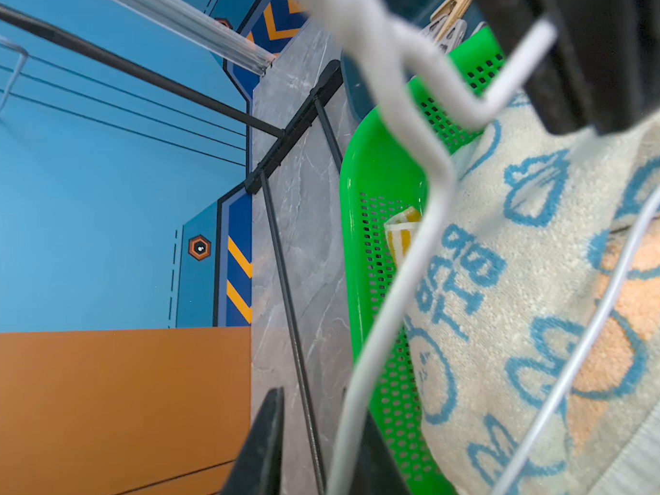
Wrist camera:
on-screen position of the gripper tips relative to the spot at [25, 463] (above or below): above
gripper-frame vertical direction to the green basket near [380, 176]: down
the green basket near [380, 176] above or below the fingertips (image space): above
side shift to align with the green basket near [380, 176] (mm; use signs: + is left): -71
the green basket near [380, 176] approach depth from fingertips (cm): 27.1
